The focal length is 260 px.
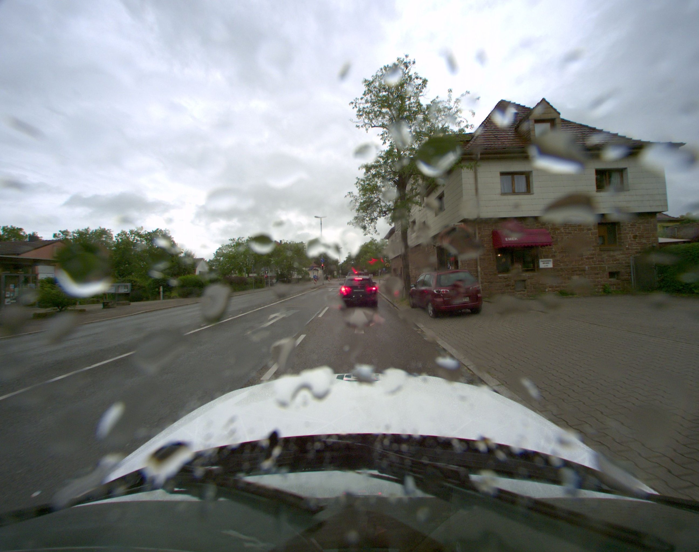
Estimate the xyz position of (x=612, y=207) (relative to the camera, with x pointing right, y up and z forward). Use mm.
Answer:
(12261, 3148, 12428)

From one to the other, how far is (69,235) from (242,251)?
126 ft

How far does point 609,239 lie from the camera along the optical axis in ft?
42.0

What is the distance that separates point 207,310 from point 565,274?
17.5 metres

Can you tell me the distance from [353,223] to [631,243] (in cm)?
1390

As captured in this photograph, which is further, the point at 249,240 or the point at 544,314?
the point at 249,240

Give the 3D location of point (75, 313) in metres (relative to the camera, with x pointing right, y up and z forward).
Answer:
(-14.58, -2.01, 13.68)

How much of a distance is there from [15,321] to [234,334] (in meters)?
13.3

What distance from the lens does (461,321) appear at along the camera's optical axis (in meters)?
7.79

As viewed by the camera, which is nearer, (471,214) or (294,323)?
(294,323)

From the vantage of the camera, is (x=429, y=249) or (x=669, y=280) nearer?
(x=669, y=280)

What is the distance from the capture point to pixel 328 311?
11.6m

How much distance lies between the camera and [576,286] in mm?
12451

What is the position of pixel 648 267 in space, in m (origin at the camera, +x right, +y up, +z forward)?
(13.25, 0.31, 11.79)

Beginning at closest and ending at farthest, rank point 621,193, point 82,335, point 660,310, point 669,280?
point 660,310, point 82,335, point 669,280, point 621,193

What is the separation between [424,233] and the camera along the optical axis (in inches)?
756

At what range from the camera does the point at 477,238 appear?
12409 mm

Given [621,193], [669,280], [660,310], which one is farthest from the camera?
[621,193]

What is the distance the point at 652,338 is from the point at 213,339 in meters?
8.92

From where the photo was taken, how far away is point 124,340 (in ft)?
22.2

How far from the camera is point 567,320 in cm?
658

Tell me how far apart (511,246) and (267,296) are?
56.5 ft

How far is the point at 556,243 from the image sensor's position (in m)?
12.6
